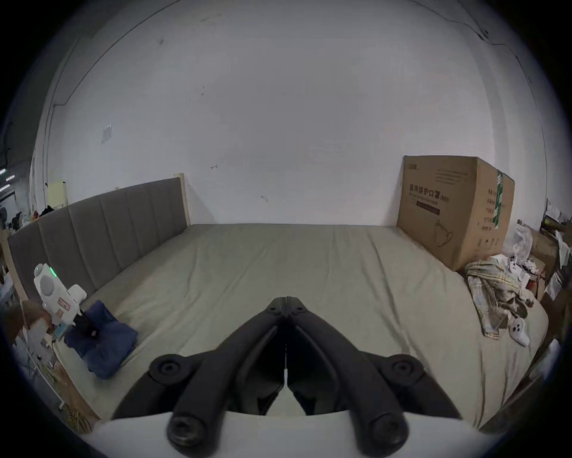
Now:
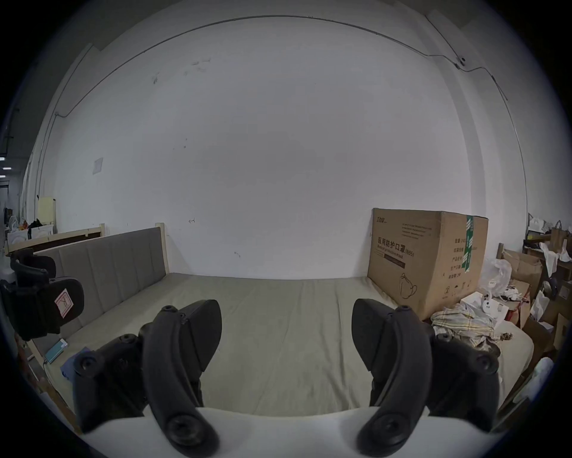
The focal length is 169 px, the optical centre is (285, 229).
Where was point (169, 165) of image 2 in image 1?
[186, 114]
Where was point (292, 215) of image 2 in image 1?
[323, 156]
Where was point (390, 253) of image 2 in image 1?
[423, 200]
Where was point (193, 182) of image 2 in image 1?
[214, 127]
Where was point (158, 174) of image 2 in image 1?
[175, 125]
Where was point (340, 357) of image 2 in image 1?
[389, 296]
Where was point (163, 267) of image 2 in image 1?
[184, 219]
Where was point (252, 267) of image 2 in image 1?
[280, 212]
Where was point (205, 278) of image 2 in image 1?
[230, 226]
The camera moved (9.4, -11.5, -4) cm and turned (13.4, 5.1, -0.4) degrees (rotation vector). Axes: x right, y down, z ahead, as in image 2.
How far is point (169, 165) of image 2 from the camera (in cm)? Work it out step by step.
Same point in image 1: (186, 114)
Lens distortion: too large to triangulate
Depth ≈ 100.0 cm
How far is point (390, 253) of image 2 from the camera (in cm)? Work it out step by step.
Same point in image 1: (423, 200)
Lens distortion: too large to triangulate
Depth ≈ 85.6 cm
